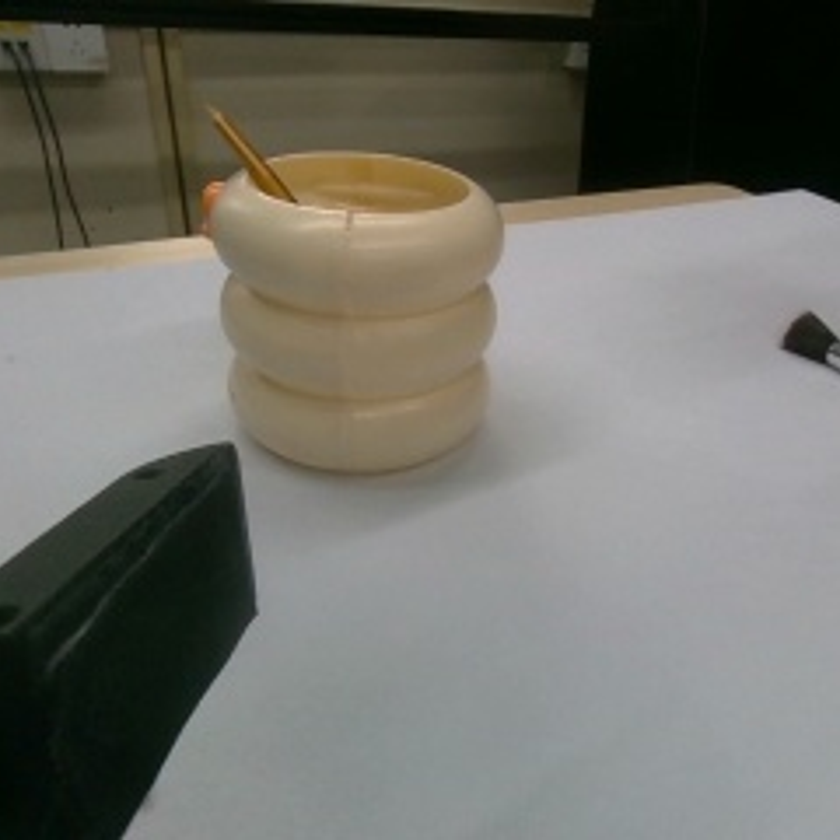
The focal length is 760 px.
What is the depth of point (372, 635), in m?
0.224
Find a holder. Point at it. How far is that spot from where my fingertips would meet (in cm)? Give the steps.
Where the fingertips would meet: at (597, 470), depth: about 11.4 cm
Holder: at (362, 316), depth: about 24.9 cm
Ahead = object depth - fingertip depth = 24.9 - 11.4 = 13.5 cm
Right of the fingertips: about -6.6 cm
Down from the fingertips: about -4.2 cm
Straight-line distance = sqrt(ahead^2 + right^2 + down^2) = sqrt(13.5^2 + (-6.6)^2 + (-4.2)^2) = 15.6 cm
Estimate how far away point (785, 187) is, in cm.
137.5
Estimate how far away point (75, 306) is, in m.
0.377
